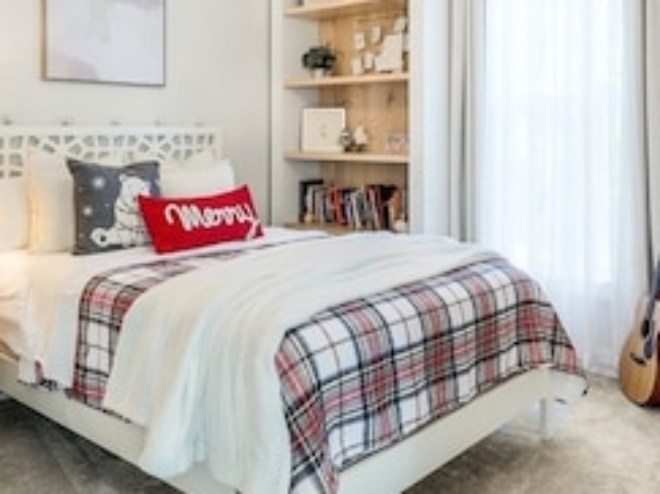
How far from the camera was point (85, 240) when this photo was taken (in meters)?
3.21

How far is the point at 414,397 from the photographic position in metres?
2.43

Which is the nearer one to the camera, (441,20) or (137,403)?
(137,403)

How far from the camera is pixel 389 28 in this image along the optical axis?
461cm

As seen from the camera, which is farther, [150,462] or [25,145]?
[25,145]

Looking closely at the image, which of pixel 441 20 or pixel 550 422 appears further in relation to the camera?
pixel 441 20

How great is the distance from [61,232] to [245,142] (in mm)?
1722

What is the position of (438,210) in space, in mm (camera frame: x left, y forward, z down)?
(-602, 4237, -232)

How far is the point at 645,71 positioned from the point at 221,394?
263 centimetres

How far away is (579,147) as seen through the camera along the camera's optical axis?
3853 millimetres

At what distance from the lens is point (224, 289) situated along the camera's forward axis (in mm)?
2384

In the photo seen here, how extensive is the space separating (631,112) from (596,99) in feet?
0.65

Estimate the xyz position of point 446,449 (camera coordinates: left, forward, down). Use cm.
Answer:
(-38, 260, 65)

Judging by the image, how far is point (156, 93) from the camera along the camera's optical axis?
164 inches

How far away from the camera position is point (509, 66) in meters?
4.01

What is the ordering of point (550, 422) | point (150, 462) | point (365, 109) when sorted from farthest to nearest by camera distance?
1. point (365, 109)
2. point (550, 422)
3. point (150, 462)

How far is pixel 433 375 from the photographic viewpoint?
2504 mm

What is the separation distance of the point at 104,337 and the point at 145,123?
190 centimetres

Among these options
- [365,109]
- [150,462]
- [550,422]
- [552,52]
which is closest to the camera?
[150,462]

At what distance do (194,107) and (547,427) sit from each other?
8.57 feet

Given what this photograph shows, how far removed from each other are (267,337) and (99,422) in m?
0.92

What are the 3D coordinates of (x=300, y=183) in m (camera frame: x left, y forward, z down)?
(0.22, 5.03, -0.46)

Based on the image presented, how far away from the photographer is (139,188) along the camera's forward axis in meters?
3.39
